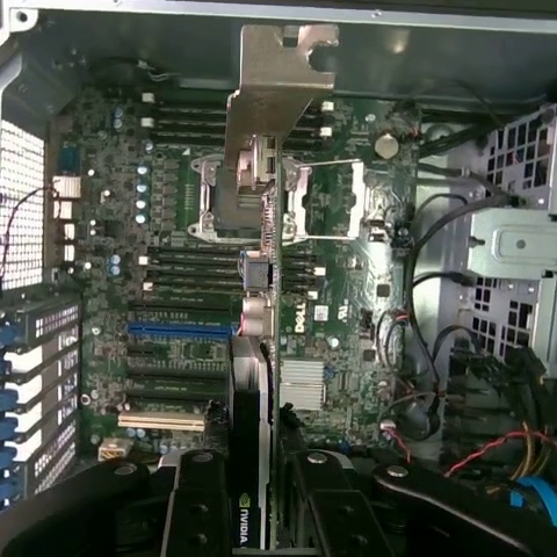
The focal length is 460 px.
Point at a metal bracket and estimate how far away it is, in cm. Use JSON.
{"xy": [518, 244], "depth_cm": 31.2}
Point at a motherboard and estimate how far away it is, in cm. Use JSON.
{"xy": [165, 240], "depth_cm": 39.8}
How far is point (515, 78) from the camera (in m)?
0.321
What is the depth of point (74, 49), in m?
0.311
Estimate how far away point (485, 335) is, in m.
0.385
